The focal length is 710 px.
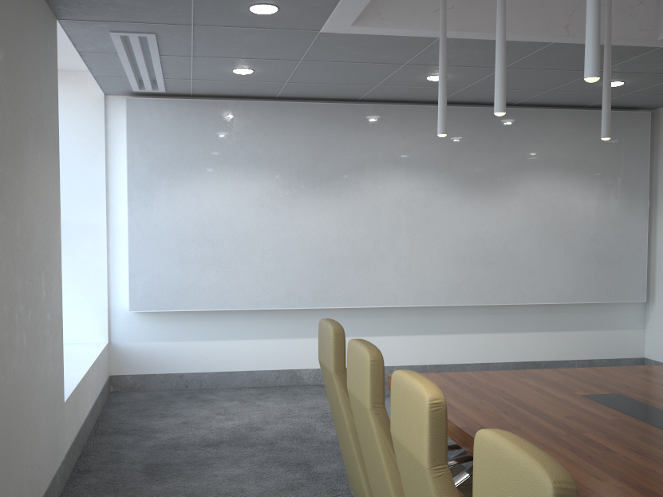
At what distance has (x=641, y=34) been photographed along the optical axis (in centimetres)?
598

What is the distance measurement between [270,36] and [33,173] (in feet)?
7.62

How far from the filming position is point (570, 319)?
9438mm

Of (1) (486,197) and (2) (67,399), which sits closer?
(2) (67,399)

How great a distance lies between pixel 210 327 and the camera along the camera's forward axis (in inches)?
335

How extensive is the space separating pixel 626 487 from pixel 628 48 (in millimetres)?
4597

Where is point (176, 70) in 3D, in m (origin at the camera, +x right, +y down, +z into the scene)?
(-1.53, -1.76, 7.00)

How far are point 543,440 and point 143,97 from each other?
252 inches

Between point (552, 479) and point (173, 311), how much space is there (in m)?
7.27

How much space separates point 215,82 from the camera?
24.9 feet

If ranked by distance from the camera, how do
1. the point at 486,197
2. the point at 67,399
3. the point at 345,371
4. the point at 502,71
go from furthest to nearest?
the point at 486,197 > the point at 67,399 > the point at 502,71 > the point at 345,371

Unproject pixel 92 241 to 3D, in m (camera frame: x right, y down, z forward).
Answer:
(-2.79, -0.08, 8.17)

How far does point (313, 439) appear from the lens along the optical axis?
645 centimetres

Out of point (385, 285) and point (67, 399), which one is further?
point (385, 285)

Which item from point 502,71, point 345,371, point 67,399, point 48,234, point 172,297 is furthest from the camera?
point 172,297

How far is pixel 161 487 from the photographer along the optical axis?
5224mm

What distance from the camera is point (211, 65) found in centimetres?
681

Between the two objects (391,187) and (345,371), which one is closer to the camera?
(345,371)

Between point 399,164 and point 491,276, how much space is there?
1.84m

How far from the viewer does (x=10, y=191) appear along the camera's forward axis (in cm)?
382

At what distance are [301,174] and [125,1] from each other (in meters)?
3.83

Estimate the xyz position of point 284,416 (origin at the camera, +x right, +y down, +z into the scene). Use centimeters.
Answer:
(-49, 174, 728)

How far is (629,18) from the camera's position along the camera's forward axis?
19.5ft
